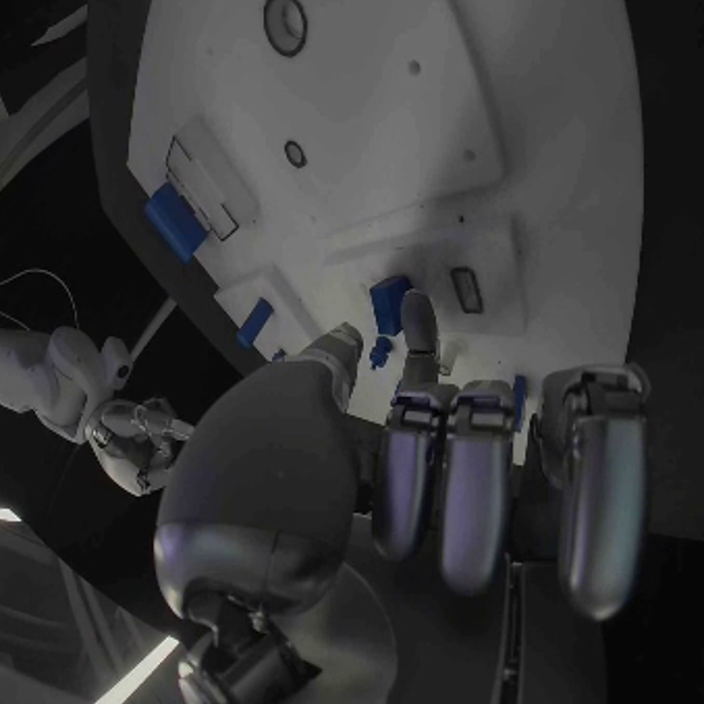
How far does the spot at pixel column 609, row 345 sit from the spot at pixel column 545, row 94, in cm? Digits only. 10.1
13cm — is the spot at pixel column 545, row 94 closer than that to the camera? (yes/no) yes
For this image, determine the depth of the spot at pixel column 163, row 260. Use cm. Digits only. 44.9
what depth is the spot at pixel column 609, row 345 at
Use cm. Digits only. 10.5
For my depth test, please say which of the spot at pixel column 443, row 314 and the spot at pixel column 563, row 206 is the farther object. spot at pixel column 443, row 314
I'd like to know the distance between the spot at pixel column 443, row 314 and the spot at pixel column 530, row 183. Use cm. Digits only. 7.6
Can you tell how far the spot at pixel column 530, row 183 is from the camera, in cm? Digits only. 8.6
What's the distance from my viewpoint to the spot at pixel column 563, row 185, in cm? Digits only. 7.8
